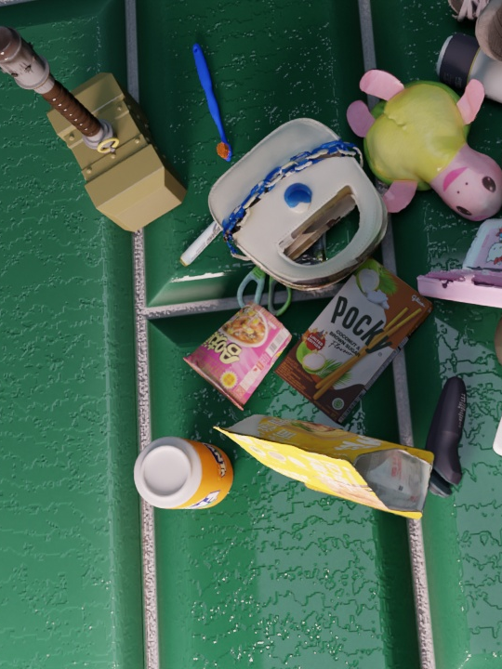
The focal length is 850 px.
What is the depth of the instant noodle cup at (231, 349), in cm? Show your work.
Edges: (271, 313), (211, 385)
Physical size parallel to the image plane ≈ 11.5 cm
Size in the image = sqrt((271 - 211)^2 + (385 - 313)^2) = 94 px
Distance = focal length * physical size / size in the image = 850 * 11.5 / 94 = 104.0 cm
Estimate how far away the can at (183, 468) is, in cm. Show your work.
Edges: (133, 472), (233, 472)
Physical size parallel to the image plane ≈ 11.7 cm
Size in the image = 233 - 133 = 100 px
Distance = focal length * physical size / size in the image = 850 * 11.7 / 100 = 99.5 cm
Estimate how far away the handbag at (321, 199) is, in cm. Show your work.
Edges: (250, 149), (355, 270)
Physical size parallel to the image plane ≈ 19.5 cm
Size in the image = sqrt((355 - 250)^2 + (270 - 149)^2) = 160 px
Distance = focal length * physical size / size in the image = 850 * 19.5 / 160 = 103.6 cm
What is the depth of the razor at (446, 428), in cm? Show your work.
Edges: (450, 377), (443, 496)
Physical size parallel to the image plane ≈ 14.2 cm
Size in the image = sqrt((450 - 443)^2 + (496 - 377)^2) = 119 px
Distance = focal length * physical size / size in the image = 850 * 14.2 / 119 = 101.4 cm
